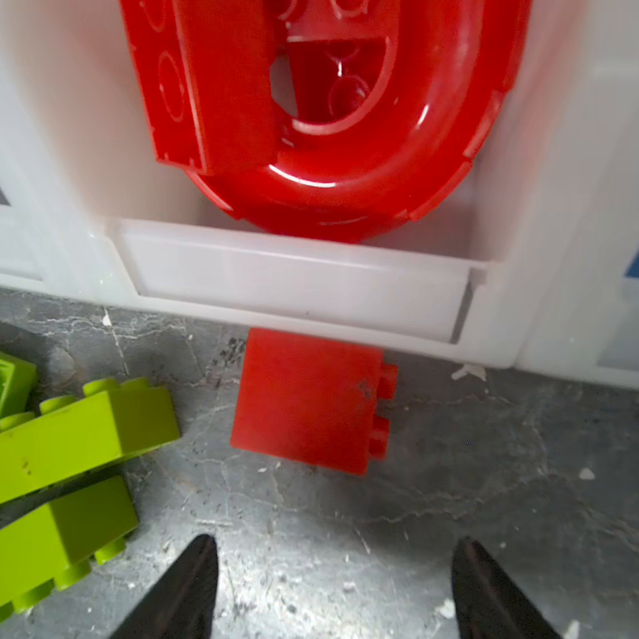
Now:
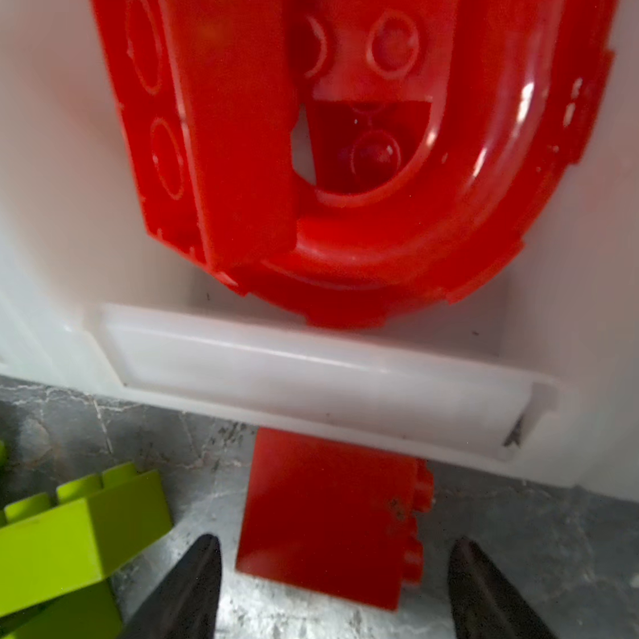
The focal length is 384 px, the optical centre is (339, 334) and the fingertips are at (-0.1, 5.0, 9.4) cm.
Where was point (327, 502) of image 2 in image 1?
[307, 388]
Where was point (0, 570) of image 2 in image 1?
[37, 452]
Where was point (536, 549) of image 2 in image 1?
[496, 448]
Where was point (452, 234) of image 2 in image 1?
[412, 158]
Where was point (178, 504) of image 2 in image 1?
[185, 417]
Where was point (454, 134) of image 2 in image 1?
[406, 65]
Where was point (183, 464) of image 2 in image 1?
[189, 382]
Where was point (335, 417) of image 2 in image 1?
[313, 313]
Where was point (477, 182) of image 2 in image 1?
[431, 111]
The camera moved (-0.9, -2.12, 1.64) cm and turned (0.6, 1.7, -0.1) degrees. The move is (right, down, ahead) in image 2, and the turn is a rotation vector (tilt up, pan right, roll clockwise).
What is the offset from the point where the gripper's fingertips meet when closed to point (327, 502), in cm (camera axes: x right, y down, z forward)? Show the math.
In image 1: (307, 388)
Lens distortion: small
With the camera's turn undone = (307, 388) rotated by (-0.6, -1.7, 0.1) degrees = (295, 392)
Parallax in y = 392 − 502 = -110 px
Pixels from centre = 392 − 334 = 58 px
Depth = (focal length × move down − pixels from centre × move ahead) / parallax = (384 × (-2.12) − 58 × 1.64) / (-110) = (-814.08 − 95.12) / (-110) = -909.2 / (-110) = 8.3 cm
Right of the camera ≈ -0.3 cm
Down from the camera ≈ 3.4 cm
From the fingertips = (right, down, depth) − fingertips = (-0.3, 3.4, 8.3) − (-0.1, 5.0, 9.4) = (-0.2, -1.6, -1.1) cm
Would the fingertips close on that exact spot? no
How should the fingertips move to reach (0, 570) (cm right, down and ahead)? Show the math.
In image 1: (37, 452)
Lens distortion: small
With the camera's turn undone = (37, 452) rotated by (-0.6, -1.7, 0.1) degrees = (17, 459)
Parallax in y = 459 − 570 = -111 px
Pixels from centre = 459 − 334 = 125 px
Depth = (focal length × move down − pixels from centre × move ahead) / parallax = (384 × (-2.12) − 125 × 1.64) / (-111) = (-814.08 − 205) / (-111) = -1019.08 / (-111) = 9.2 cm
Right of the camera ≈ -8.1 cm
Down from the camera ≈ 5.3 cm
From the fingertips = (right, down, depth) − fingertips = (-8.1, 5.3, 9.2) − (-0.1, 5.0, 9.4) = (-8.0, 0.3, -0.2) cm
Would the fingertips close on that exact spot? no
